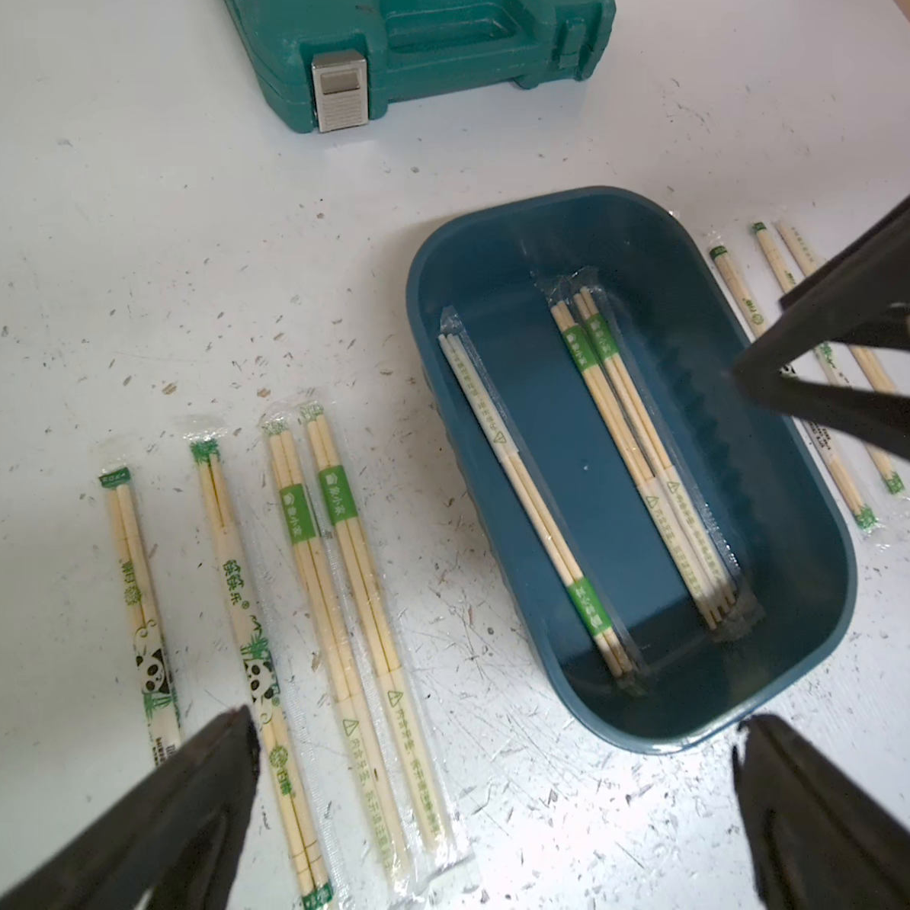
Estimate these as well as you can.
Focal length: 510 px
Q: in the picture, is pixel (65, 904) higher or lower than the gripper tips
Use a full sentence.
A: In the picture, pixel (65, 904) appears lower than the gripper tips.
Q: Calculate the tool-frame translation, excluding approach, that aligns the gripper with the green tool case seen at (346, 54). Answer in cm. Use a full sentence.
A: The in-plane displacement from the gripper axis to the green tool case seen at (346, 54) amounts to 8.8 centimeters left and 14.6 centimeters up.
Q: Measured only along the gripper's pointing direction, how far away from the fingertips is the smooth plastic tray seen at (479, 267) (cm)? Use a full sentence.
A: The approach-axis offset between the TCP and the smooth plastic tray seen at (479, 267) is 23.3 centimeters.
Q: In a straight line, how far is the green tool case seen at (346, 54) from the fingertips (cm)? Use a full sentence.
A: From the fingertips, the distance to the green tool case seen at (346, 54) comes to 34.1 centimeters.
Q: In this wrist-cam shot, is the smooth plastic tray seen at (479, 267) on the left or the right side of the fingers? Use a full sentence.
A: In this image, the smooth plastic tray seen at (479, 267) sits on the gripper's left.
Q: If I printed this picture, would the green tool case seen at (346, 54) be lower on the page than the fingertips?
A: No.
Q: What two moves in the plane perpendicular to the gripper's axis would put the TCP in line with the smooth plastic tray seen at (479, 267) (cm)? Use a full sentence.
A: The in-plane displacement from the gripper axis to the smooth plastic tray seen at (479, 267) amounts to 1.2 centimeters left and 4.5 centimeters up.
